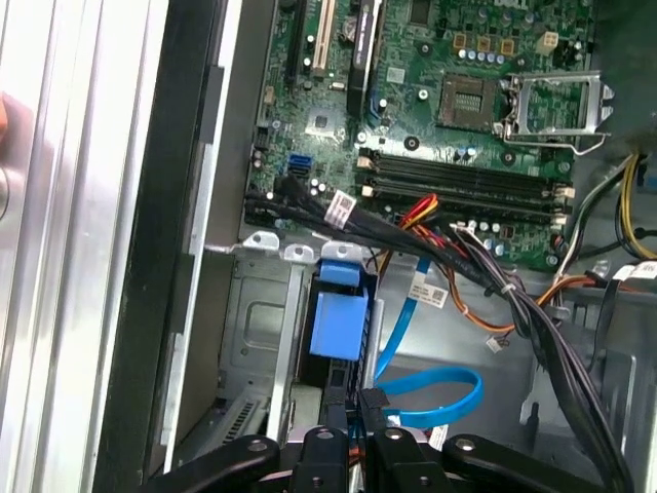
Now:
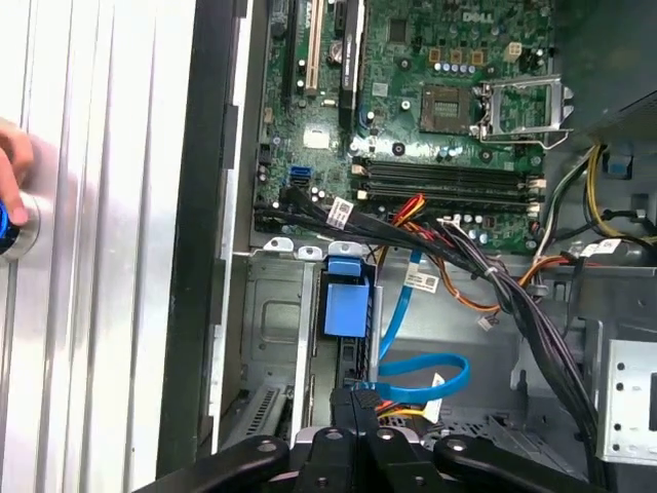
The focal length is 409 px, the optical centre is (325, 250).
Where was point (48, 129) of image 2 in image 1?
[25, 94]
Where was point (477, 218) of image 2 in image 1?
[495, 226]
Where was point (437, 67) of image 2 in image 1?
[462, 54]
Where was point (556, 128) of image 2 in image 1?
[591, 132]
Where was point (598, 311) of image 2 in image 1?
[631, 344]
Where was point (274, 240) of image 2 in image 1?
[257, 236]
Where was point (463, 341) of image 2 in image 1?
[468, 362]
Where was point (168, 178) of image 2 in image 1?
hidden
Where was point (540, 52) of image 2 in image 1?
[578, 46]
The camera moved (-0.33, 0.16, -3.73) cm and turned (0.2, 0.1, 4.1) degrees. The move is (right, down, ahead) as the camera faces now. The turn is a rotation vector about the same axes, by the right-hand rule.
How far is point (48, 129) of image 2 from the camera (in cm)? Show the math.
In image 1: (25, 94)
Lens distortion: small
Without the rotation = (25, 94) rotated by (-0.2, -0.1, -4.1) degrees = (14, 117)
Disparity in x = 14 - 48 = -34 px
Pixels from centre = 14 - 325 = -311 px
Depth = (focal length * move right - pixels from centre * move ahead) / disparity = (409 * (-0.33) - (-311) * (-3.73)) / (-34) = (-134.97 - 1160.03) / (-34) = -1295 / (-34) = 38.1 cm
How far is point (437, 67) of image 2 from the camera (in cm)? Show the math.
In image 1: (462, 54)
Lens distortion: small
Without the rotation = (462, 54) rotated by (-0.2, -0.1, -4.1) degrees = (447, 47)
Disparity in y = 47 - 67 = -20 px
Pixels from centre = 47 - 250 = -203 px
Depth = (focal length * move down - pixels from centre * move ahead) / disparity = (409 * 0.16 - (-203) * (-3.73)) / (-20) = (65.44 - 757.19) / (-20) = -691.75 / (-20) = 34.6 cm
